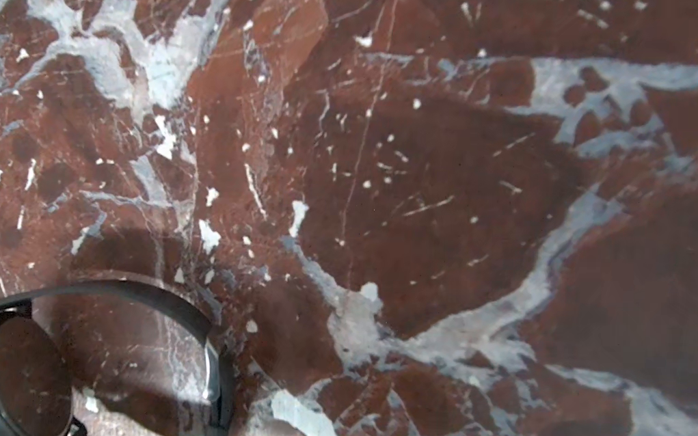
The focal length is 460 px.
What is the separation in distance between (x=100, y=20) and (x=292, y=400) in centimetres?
12.6

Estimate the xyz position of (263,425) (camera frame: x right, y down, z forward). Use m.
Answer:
(-0.027, 0.060, 0.137)

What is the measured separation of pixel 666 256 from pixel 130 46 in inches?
6.24

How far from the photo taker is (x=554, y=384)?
0.14 metres

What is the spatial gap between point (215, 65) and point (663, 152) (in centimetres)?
12.0

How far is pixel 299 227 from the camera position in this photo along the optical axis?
0.450ft

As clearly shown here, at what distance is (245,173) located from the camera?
13.8 centimetres

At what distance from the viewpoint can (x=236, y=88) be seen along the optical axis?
13.8cm

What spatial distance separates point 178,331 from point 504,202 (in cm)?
10.2

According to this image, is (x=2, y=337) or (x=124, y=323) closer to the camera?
(x=2, y=337)

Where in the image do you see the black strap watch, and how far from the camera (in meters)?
[20,391], 0.112 meters

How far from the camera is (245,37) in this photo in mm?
138

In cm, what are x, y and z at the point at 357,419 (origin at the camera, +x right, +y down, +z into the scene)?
(0.2, 5.6, 13.7)

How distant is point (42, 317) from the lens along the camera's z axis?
14.0 centimetres

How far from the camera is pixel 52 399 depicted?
124 mm

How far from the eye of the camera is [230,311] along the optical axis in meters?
0.14
